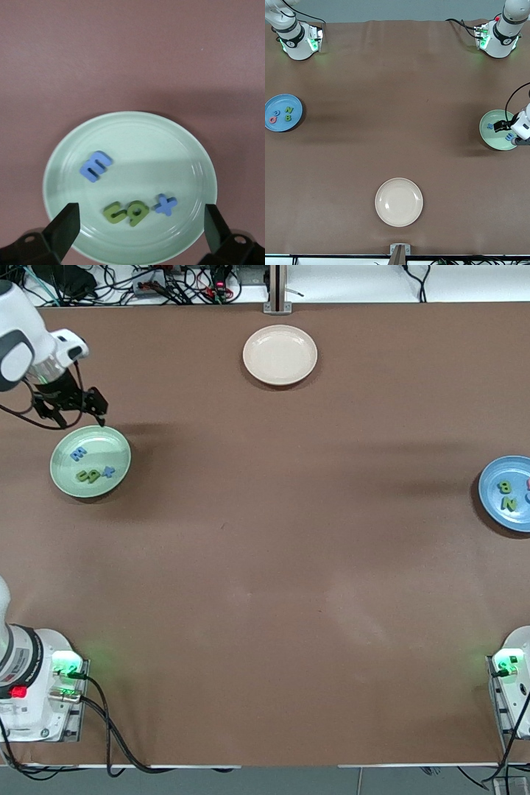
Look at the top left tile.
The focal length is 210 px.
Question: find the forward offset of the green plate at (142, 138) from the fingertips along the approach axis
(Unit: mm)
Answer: Looks like 95 mm.

